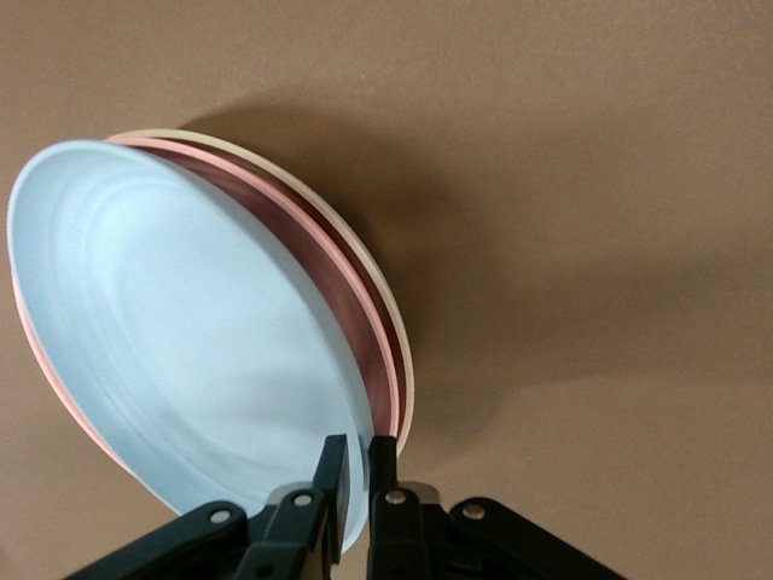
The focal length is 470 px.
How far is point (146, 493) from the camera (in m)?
0.337
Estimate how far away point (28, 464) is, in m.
0.384
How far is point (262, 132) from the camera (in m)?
0.184
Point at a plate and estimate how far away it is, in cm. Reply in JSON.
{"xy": [189, 337], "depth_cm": 20.2}
